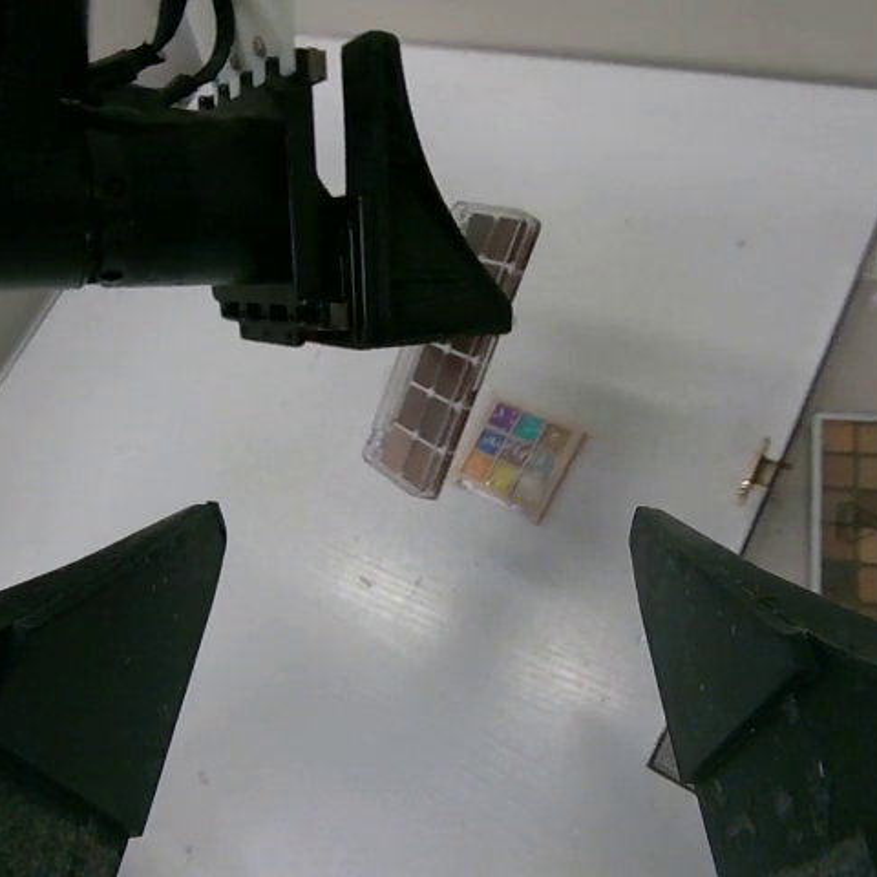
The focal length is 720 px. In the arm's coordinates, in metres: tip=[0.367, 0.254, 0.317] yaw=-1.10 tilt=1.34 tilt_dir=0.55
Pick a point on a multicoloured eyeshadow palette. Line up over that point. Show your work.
Multicoloured eyeshadow palette: at (521, 452)
Going straight down, the gripper lands at: (608, 687)
Gap right in the image ~ -0.043 m
Gap up in the image ~ 0.147 m
Image right, in the arm's axes = (cos(yaw), sin(yaw)) = (cos(-1.10), sin(-1.10)) = (0.454, -0.891)
Image up, in the arm's axes = (-sin(yaw), cos(yaw)) = (0.891, 0.454)
Move = gap right * image right + gap up * image up = -0.043 * (0.454, -0.891) + 0.147 * (0.891, 0.454) = (0.111, 0.105) m
New position = tip + move = (0.367, 0.254) + (0.111, 0.105) = (0.478, 0.359) m
Distance to move = sqrt(0.111**2 + 0.105**2) = 0.153 m
Already lined up (within 0.02 m)? 0.153 >= 0.02, so no
